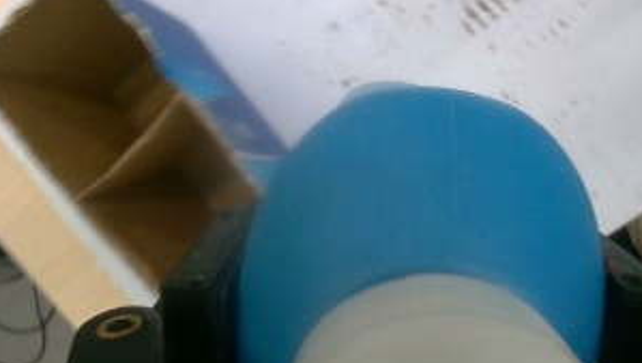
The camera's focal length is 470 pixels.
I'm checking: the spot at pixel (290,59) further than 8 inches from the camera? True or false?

True.

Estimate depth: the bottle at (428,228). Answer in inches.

From the lens, the bottle at (428,228) is about 2.7 inches away.

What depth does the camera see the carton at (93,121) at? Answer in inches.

The camera sees the carton at (93,121) at a depth of 15.2 inches.

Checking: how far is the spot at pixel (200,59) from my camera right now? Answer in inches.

The picture puts the spot at pixel (200,59) at a depth of 15.0 inches.

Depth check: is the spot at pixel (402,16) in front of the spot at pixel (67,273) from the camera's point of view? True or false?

True.

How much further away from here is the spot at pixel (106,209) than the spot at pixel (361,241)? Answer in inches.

Compared with the spot at pixel (361,241), the spot at pixel (106,209) is farther from the lens by 9.5 inches.

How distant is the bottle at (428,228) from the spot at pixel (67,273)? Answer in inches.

The bottle at (428,228) lies at a distance from the spot at pixel (67,273) of about 20.1 inches.

